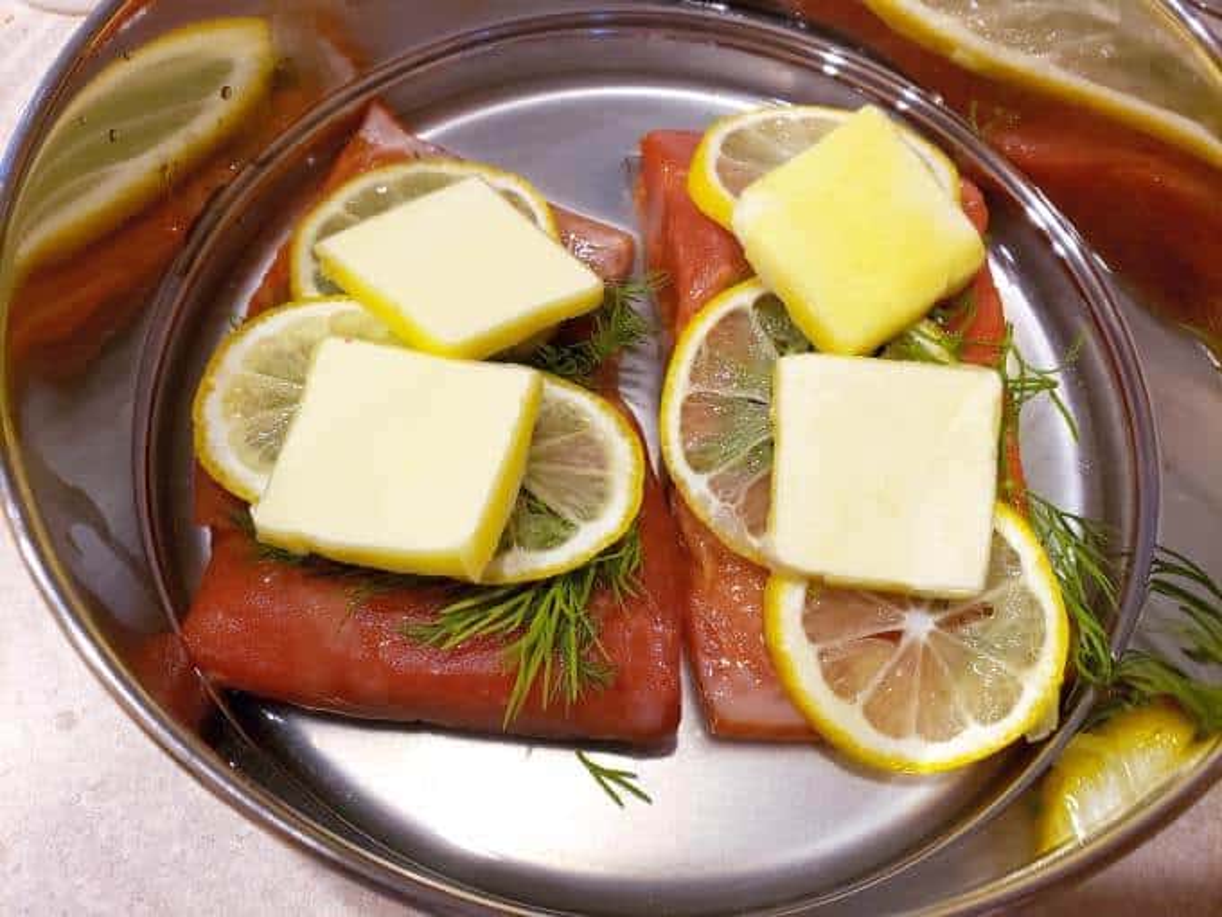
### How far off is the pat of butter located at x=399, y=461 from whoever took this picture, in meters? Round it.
Approximately 0.25 meters.

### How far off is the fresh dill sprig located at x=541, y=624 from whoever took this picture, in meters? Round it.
Approximately 0.26 meters.

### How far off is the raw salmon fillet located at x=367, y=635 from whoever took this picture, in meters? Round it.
Approximately 0.26 meters.

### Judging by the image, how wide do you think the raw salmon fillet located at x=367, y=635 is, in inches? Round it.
Something like 3 inches.

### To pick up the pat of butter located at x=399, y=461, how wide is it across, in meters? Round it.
Maybe 0.04 meters.

